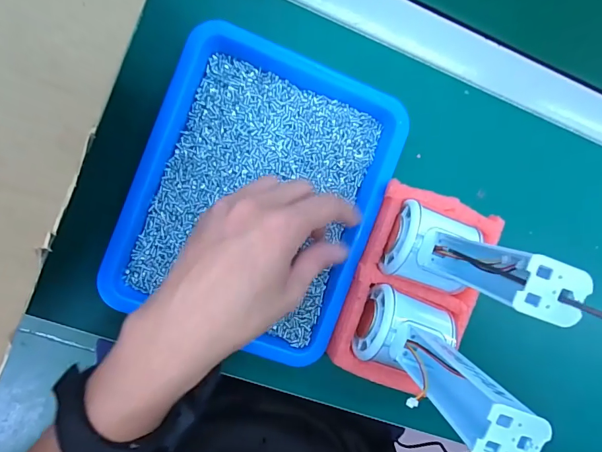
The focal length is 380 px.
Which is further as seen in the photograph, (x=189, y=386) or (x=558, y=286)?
(x=189, y=386)

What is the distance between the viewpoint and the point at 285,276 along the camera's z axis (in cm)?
20.6

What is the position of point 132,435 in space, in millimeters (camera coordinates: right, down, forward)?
(-87, 108, 197)

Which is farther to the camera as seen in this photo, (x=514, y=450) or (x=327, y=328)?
(x=327, y=328)

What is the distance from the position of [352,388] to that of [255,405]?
0.087 m

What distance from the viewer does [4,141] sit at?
0.154 metres

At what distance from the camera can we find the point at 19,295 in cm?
16.6

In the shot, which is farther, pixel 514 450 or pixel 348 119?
pixel 348 119

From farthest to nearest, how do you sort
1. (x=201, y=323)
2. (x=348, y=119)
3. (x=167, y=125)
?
1. (x=348, y=119)
2. (x=167, y=125)
3. (x=201, y=323)

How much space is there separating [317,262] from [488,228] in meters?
0.141

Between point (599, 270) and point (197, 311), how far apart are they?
0.468 m

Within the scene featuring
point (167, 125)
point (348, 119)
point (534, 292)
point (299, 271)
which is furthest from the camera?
point (348, 119)

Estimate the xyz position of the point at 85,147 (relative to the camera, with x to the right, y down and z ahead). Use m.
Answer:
(-0.096, -0.035, 0.169)

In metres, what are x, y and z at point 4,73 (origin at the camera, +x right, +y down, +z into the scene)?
(-0.116, -0.060, 0.149)

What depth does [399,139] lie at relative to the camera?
0.954 ft

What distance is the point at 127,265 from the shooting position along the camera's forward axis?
0.917ft

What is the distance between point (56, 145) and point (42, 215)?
3.1 cm

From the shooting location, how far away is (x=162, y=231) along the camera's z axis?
284mm

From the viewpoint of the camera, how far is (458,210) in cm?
28.3

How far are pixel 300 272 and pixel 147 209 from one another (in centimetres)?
13.0

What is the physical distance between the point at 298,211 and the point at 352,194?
11.0 cm

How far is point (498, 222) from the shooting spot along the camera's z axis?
0.287 metres

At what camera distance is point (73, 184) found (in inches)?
6.70
